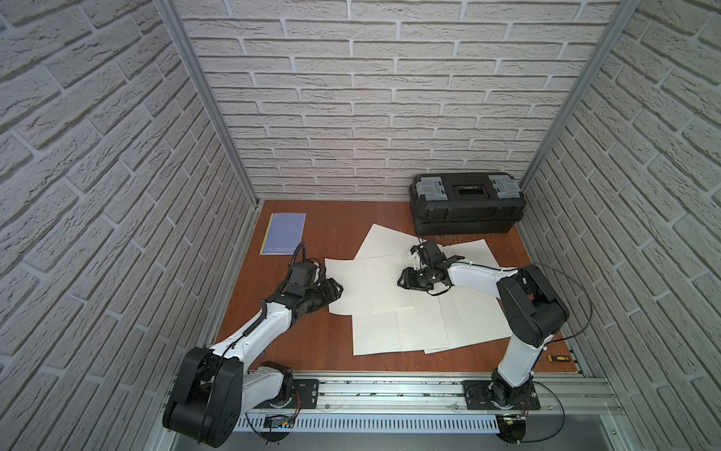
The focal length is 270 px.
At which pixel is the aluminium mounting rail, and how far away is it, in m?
(562, 395), 0.771 m
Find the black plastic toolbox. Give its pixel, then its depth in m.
(442, 203), 0.994 m
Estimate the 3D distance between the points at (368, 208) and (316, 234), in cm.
26.9
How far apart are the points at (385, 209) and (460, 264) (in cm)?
57.3
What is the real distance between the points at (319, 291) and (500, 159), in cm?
88.2
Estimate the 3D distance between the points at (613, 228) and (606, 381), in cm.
44.3
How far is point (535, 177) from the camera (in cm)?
112.6
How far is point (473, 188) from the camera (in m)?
1.035
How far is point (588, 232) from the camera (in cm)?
83.7
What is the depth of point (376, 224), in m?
1.150
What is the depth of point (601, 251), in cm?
79.2
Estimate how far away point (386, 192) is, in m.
1.234
